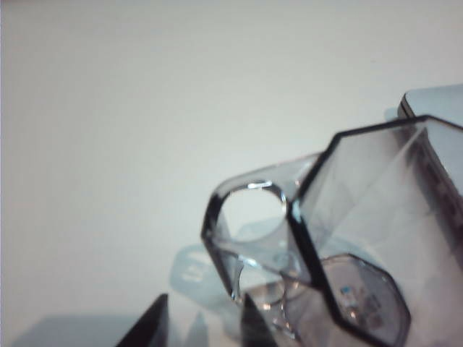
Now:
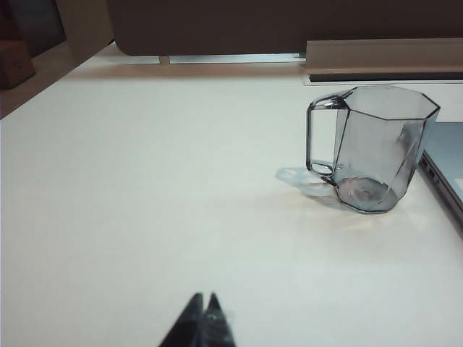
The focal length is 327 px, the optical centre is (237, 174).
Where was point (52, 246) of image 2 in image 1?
out of view
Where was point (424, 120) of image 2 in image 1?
out of view
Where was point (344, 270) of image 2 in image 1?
out of view
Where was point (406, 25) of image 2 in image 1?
out of view
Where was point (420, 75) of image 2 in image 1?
out of view
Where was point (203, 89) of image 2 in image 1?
[30, 18]
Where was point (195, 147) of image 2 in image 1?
[1, 204]
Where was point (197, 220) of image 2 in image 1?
out of view
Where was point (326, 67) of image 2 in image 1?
out of view
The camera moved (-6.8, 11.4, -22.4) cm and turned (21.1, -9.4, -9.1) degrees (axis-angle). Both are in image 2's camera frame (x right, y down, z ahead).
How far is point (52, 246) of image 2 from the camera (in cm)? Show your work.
Match in image 1: out of view, so can't triangulate
Depth ≈ 30.1 cm
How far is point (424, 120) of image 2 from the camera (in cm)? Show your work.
Match in image 1: out of view, so can't triangulate
Depth ≈ 25.8 cm
